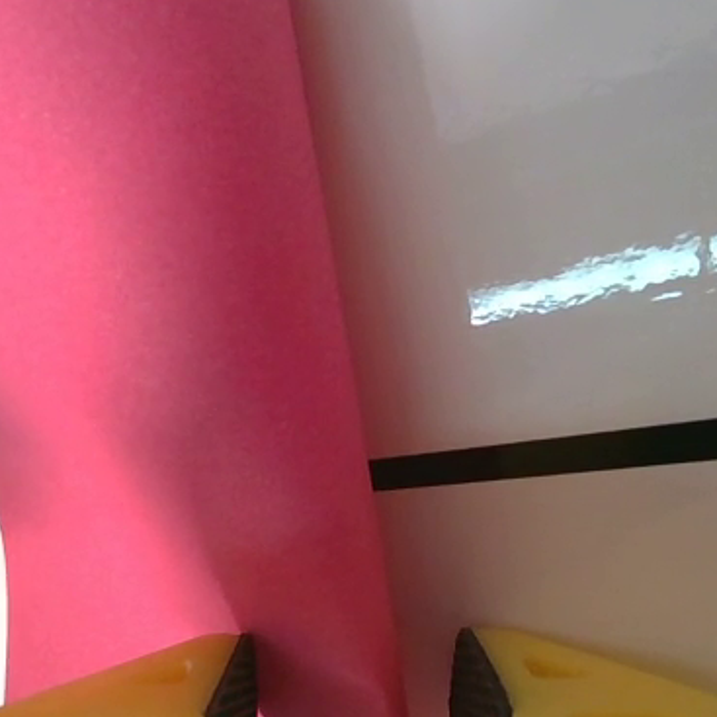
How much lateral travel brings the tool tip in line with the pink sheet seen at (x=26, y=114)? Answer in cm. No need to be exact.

4 cm to the left.

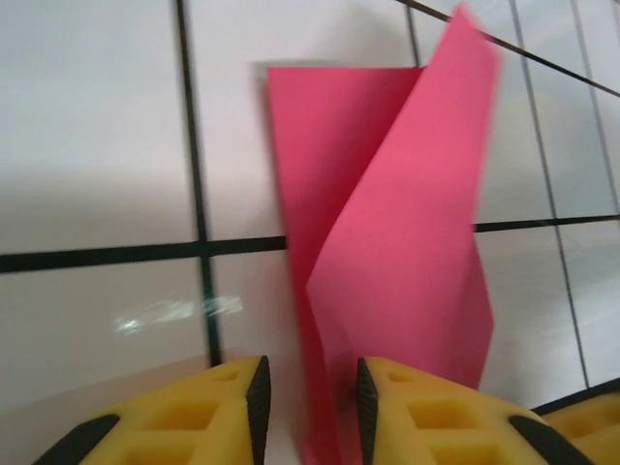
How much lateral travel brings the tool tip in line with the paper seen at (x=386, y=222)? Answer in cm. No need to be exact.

2 cm to the right.

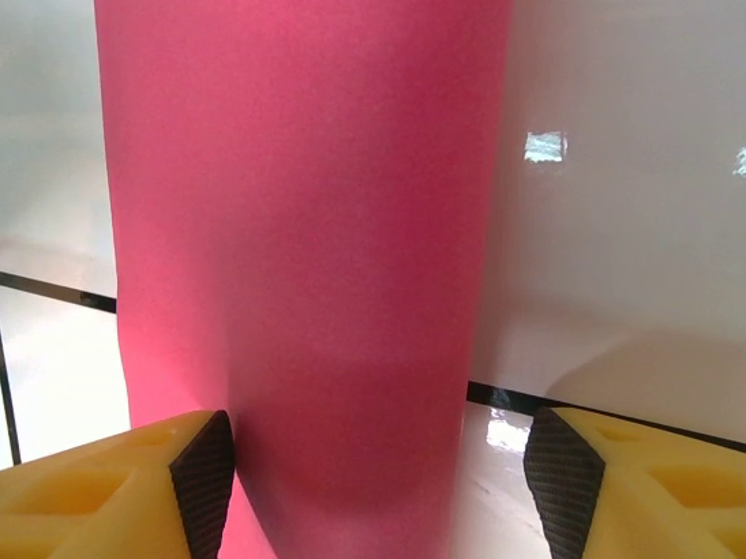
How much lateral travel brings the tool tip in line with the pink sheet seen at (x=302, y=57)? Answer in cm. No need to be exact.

1 cm to the left.

